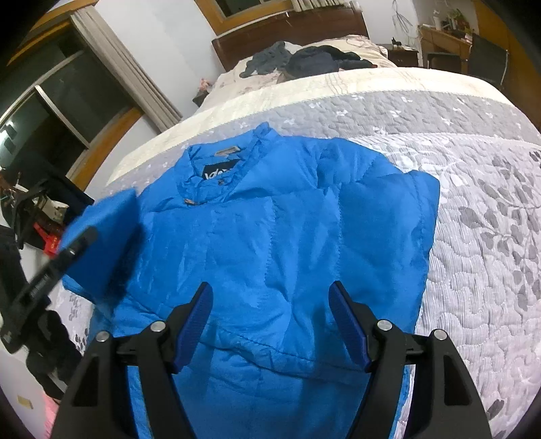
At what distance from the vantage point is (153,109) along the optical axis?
1.50 metres

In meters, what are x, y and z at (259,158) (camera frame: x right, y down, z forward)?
(-0.015, -0.092, 0.257)

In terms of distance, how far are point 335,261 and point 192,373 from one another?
6.19 inches

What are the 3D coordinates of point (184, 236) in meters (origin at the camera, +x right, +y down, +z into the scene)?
(-0.101, 0.007, 0.227)

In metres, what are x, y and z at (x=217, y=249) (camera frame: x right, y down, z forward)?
(-0.053, 0.019, 0.201)

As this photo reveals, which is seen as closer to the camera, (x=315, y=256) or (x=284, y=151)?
(x=315, y=256)

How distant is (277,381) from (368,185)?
0.17 meters

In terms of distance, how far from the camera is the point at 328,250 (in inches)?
6.01

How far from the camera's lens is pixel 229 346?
14.4 cm

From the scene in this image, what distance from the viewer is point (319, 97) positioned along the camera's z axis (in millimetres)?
336

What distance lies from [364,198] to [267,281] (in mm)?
104

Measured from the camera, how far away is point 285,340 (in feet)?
0.43

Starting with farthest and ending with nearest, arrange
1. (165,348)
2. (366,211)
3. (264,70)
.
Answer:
(264,70) → (366,211) → (165,348)

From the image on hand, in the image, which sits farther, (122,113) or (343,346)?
(122,113)

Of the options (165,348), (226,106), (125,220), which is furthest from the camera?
(226,106)

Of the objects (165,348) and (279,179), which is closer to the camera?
(165,348)

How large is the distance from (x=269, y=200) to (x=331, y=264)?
9.7 cm

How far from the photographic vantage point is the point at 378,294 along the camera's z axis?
4.47 inches

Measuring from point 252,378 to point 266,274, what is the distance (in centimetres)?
8.8

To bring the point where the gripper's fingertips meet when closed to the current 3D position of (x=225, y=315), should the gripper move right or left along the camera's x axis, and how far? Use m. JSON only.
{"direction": "left", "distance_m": 0.039}

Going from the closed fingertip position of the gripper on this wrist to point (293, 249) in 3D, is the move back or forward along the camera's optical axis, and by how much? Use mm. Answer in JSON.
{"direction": "forward", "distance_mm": 41}

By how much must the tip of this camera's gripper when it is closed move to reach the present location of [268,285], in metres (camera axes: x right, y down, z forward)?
(-0.003, 0.009, 0.038)

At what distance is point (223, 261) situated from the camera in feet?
0.63

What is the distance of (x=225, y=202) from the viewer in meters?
0.24

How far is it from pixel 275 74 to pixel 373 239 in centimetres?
188.3

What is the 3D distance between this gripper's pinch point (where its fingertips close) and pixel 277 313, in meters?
0.03

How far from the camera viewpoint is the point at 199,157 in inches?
13.13
